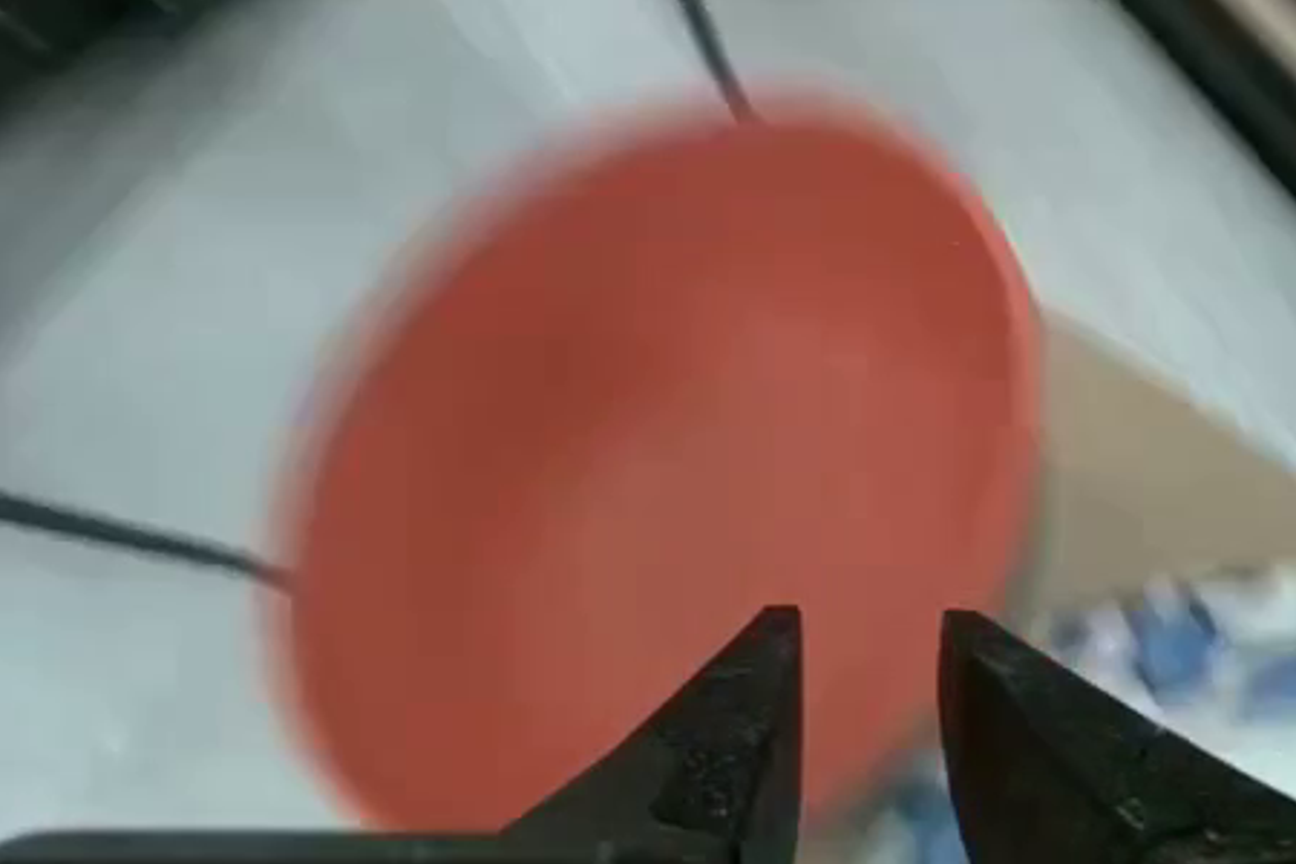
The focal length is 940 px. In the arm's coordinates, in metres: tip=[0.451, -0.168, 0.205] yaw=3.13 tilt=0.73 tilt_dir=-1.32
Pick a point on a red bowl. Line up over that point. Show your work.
Red bowl: pixel (635, 456)
Spot straight below the gripper: (961, 754)
Error right in the image ≈ -0.080 m
Error up in the image ≈ 0.075 m
Image right, in the arm's axes = (cos(yaw), sin(yaw)) = (cos(3.13), sin(3.13)) = (-1.000, 0.012)
Image up, in the arm's axes = (-sin(yaw), cos(yaw)) = (-0.012, -1.000)
Move = error right * image right + error up * image up = -0.080 * (-1.000, 0.012) + 0.075 * (-0.012, -1.000) = (0.079, -0.076) m
New position = tip + move = (0.451, -0.168) + (0.079, -0.076) = (0.530, -0.244) m
Distance to move = sqrt(0.079^2 + (-0.076)^2) = 0.110 m
Already lined up (within 0.02 m)? 0.110 >= 0.02, so no
